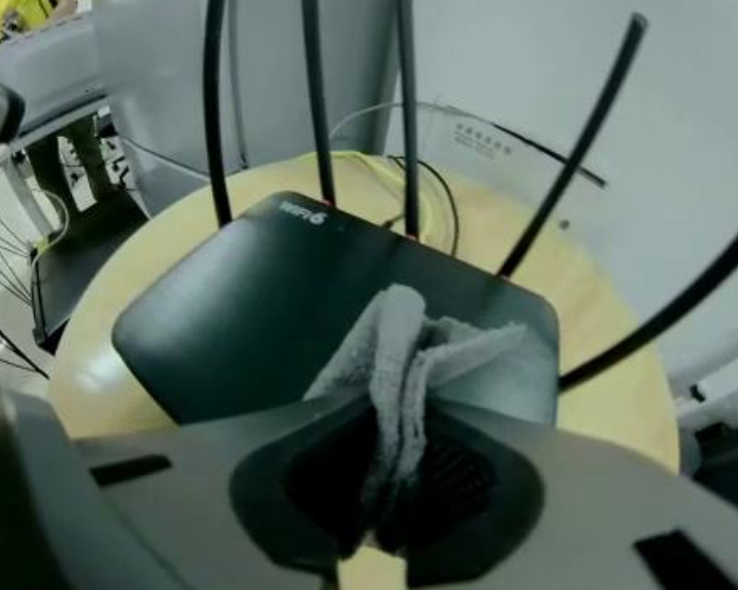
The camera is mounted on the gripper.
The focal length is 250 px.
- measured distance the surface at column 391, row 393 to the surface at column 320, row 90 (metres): 0.191
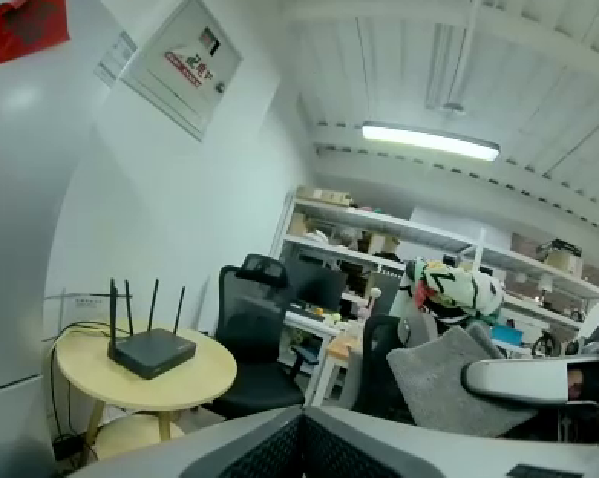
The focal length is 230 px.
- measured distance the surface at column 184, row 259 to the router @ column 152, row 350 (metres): 0.683
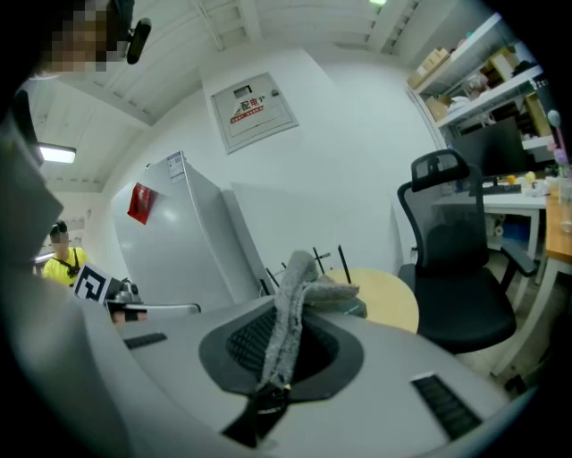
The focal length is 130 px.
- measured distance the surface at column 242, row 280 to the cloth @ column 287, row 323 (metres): 0.733
